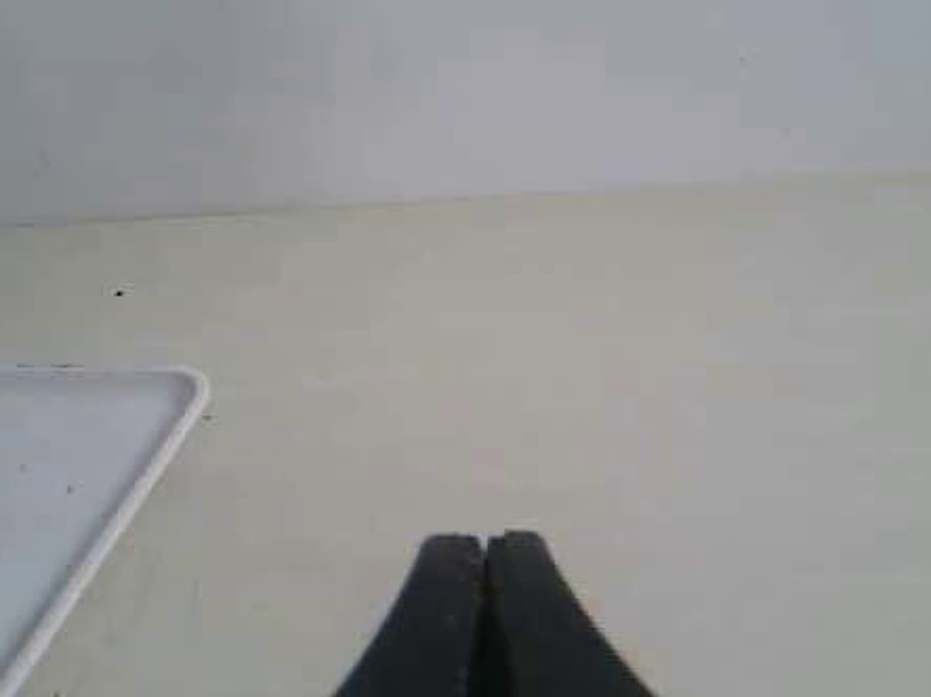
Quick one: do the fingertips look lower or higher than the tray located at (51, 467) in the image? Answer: lower
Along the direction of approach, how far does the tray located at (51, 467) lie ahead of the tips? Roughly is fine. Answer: 32 cm
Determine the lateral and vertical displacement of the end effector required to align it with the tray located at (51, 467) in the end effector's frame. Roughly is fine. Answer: left by 18 cm; down by 15 cm
